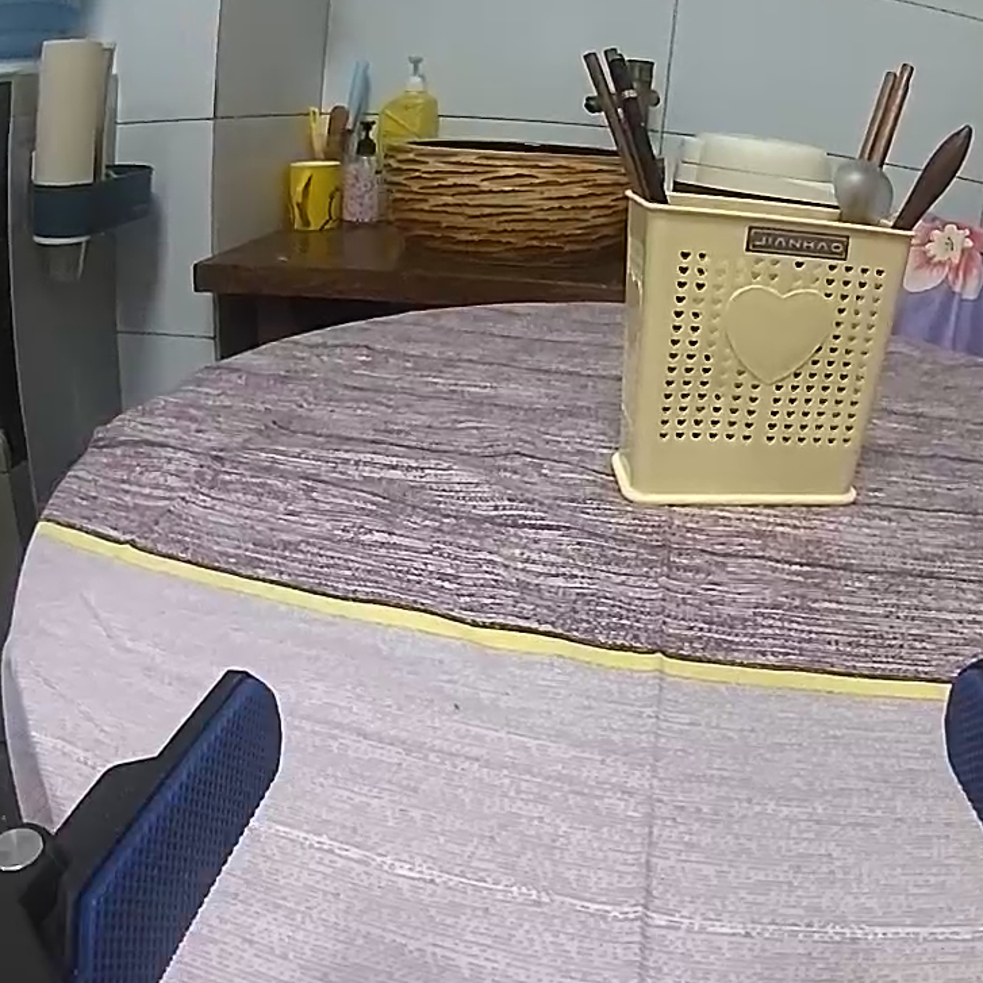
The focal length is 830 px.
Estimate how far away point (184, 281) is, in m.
1.01
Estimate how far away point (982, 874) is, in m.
0.21
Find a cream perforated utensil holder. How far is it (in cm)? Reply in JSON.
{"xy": [757, 318], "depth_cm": 40.1}
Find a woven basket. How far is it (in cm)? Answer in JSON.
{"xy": [472, 196], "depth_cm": 95.5}
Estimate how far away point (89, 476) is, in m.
0.39
